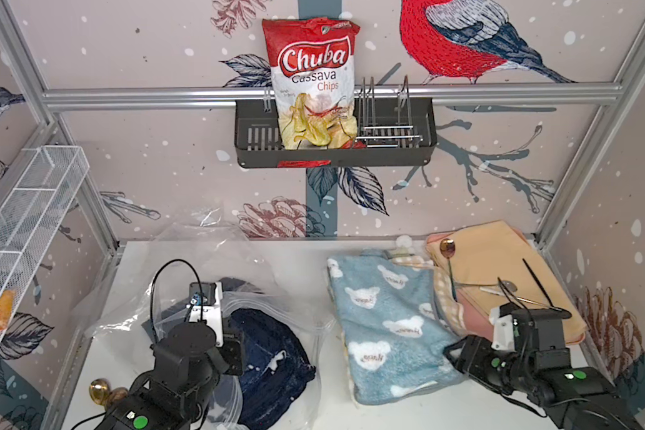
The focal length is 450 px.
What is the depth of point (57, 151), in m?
1.024
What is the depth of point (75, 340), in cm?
109.6
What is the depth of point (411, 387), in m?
0.828
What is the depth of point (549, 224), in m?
1.217
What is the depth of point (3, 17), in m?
0.813
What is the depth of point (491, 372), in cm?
72.2
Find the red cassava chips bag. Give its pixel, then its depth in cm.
(310, 58), 83.1 cm
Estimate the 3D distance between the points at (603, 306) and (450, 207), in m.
0.431
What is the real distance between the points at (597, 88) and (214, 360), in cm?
94.5
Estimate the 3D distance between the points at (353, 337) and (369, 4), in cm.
63.1
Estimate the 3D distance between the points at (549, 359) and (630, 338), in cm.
47.6
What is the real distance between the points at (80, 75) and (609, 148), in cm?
115.0
